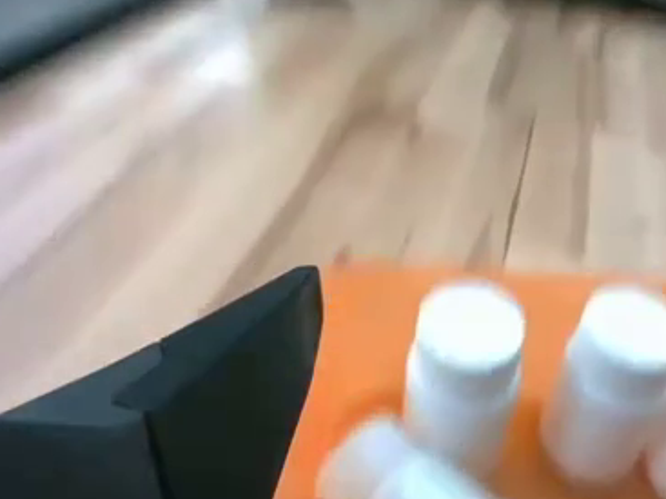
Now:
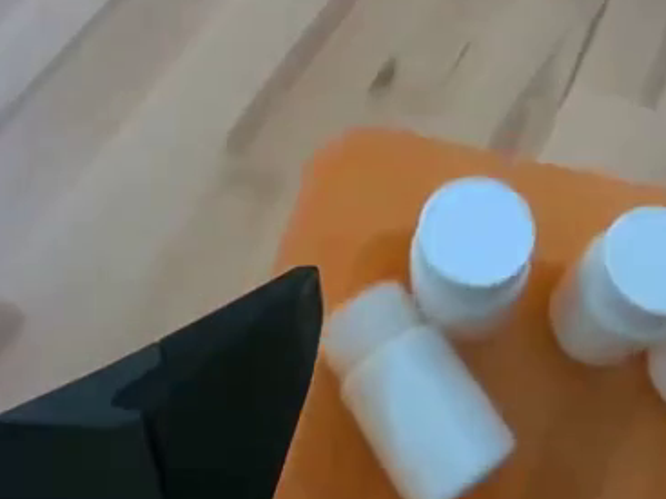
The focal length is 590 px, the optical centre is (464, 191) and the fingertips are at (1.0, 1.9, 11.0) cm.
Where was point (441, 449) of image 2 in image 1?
out of view
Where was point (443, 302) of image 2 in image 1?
[444, 407]
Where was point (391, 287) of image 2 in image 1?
[386, 422]
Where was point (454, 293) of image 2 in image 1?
[454, 387]
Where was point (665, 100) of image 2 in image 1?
[588, 253]
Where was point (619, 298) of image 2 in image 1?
[611, 364]
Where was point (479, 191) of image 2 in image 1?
[466, 291]
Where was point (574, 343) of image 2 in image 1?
[575, 457]
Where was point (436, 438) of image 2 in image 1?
out of view
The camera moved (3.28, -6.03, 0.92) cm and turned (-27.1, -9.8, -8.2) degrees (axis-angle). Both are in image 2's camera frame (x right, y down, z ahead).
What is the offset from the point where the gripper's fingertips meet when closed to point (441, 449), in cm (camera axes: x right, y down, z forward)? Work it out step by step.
In image 1: out of view, so can't triangulate
Depth ≈ 18.5 cm
Right of the camera = (x − centre x) × depth ÷ focal length = (441 − 464) × 18.5 ÷ 590 = -0.7 cm
Down from the camera = (y − centre y) × depth ÷ focal length = (449 − 191) × 18.5 ÷ 590 = 8.1 cm
From the fingertips = (right, down, depth) − fingertips = (-0.7, 8.1, 18.5) − (1.0, 1.9, 11.0) = (-1.7, 6.2, 7.5) cm
Would the fingertips close on that exact spot? no
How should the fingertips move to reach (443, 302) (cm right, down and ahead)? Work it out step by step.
In image 1: (444, 407)
Lens distortion: small
Corrected for the turn = (444, 407) rotated by (27.1, 9.8, 8.2) degrees = (536, 122)
Parallax in y = 122 − 302 = -180 px
Pixels from centre = 122 − 191 = -69 px
Depth = (focal length × move down − pixels from centre × move ahead) ÷ parallax = (590 × (-6.03) − (-69) × 0.92) ÷ (-180) = (-3557.7 − (-63.48)) ÷ (-180) = -3494.22 ÷ (-180) = 19.4 cm
Right of the camera = (x − centre x) × depth ÷ focal length = (443 − 464) × 19.4 ÷ 590 = -0.7 cm
Down from the camera = (y − centre y) × depth ÷ focal length = (302 − 191) × 19.4 ÷ 590 = 3.6 cm
From the fingertips = (right, down, depth) − fingertips = (-0.7, 3.6, 19.4) − (1.0, 1.9, 11.0) = (-1.7, 1.7, 8.4) cm
Would the fingertips close on that exact spot? no
